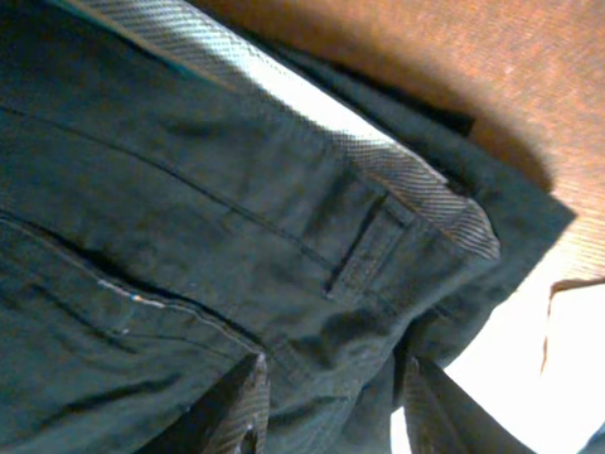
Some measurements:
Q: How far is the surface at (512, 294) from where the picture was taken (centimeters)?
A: Approximately 20.4 centimeters.
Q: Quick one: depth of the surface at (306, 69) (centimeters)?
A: 15.9 centimeters, roughly.
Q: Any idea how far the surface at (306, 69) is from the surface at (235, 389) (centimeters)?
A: roughly 12.5 centimeters
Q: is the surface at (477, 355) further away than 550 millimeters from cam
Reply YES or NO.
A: NO
